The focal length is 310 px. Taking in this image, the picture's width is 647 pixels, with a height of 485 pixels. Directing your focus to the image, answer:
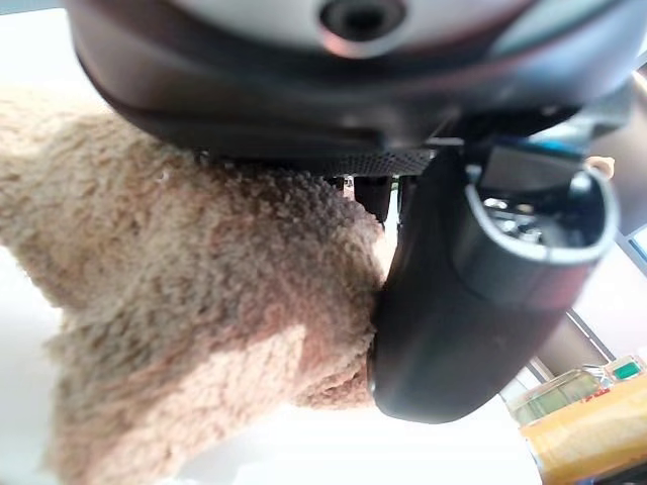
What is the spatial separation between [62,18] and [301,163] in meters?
0.19

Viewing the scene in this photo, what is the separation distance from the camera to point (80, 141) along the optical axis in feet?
0.21

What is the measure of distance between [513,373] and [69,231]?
0.323ft

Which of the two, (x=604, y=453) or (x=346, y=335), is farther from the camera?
(x=604, y=453)

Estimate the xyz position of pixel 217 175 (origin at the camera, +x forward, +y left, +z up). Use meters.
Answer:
(0.065, 0.025, 0.017)

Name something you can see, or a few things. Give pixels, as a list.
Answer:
- brown fuzzy cloth [192, 313]

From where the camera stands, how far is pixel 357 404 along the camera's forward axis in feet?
0.30

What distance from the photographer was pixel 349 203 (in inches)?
3.10

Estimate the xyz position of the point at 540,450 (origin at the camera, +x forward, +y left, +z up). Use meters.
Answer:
(0.272, -0.180, -0.172)

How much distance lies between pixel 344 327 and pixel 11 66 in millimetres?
202

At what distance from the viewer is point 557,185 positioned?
5.0 centimetres

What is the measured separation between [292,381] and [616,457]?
0.31 metres

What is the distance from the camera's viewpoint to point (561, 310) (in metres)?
0.05

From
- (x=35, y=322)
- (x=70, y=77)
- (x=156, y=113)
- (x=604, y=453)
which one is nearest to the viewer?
(x=156, y=113)

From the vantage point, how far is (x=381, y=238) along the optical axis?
8.2cm

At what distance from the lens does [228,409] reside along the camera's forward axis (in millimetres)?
62

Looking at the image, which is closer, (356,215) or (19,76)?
(356,215)

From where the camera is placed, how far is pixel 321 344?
0.222ft
